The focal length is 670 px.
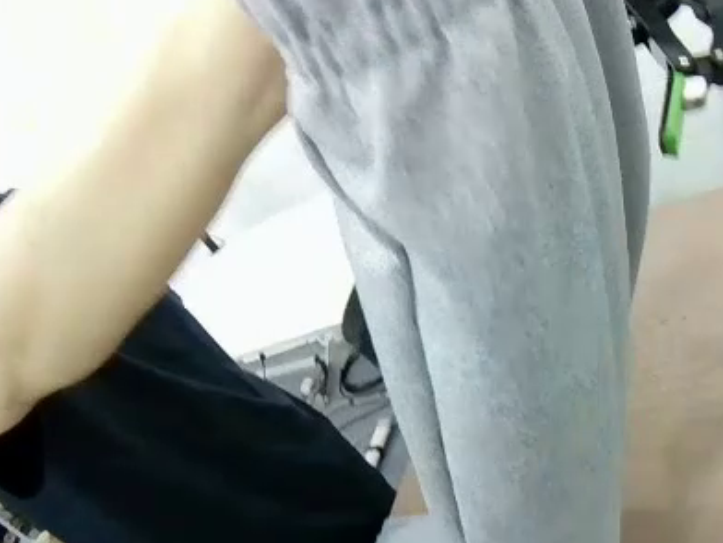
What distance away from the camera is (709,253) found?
661mm

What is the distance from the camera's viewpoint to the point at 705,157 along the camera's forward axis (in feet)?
5.050

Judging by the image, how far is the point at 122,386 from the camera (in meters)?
0.572

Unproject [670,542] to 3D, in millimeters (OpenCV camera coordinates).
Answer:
(242, 211, 456)

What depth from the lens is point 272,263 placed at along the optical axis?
4.980 feet

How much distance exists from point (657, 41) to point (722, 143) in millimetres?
1436

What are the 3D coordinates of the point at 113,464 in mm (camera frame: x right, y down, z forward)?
(-223, 163, 548)

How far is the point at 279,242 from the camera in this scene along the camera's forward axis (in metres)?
1.587

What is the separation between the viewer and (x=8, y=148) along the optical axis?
2215mm

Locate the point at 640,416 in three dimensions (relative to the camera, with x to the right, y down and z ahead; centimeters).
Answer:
(25.6, 13.1, 56.7)

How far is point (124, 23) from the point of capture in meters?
1.659

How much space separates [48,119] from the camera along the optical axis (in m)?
2.026

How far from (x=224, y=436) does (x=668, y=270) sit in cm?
50.2

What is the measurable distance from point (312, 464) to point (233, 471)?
97 millimetres

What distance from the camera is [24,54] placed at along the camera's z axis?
1.856 metres
